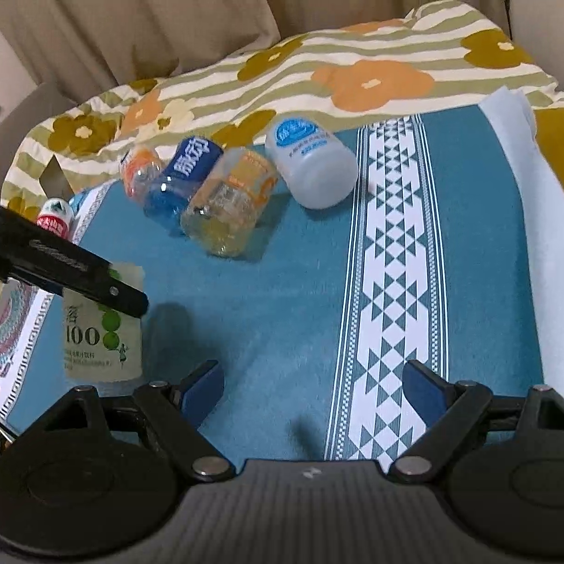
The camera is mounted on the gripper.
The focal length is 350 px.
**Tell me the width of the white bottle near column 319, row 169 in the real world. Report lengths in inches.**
2.2 in

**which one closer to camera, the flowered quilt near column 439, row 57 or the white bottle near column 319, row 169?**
the white bottle

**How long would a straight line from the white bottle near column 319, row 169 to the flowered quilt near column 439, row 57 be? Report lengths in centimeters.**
70.7 cm

